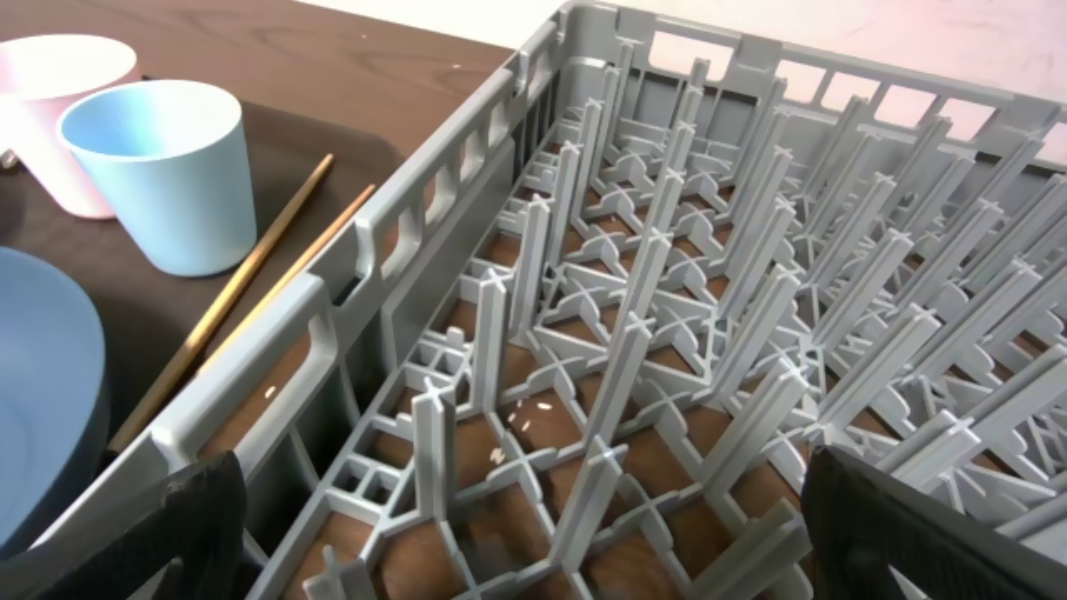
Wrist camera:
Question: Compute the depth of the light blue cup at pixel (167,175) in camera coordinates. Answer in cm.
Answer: 24.1 cm

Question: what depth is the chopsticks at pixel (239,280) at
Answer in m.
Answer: 0.289 m

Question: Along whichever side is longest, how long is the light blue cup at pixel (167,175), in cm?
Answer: 9.8 cm

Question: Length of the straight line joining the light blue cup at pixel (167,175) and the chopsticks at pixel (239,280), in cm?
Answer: 6.7 cm

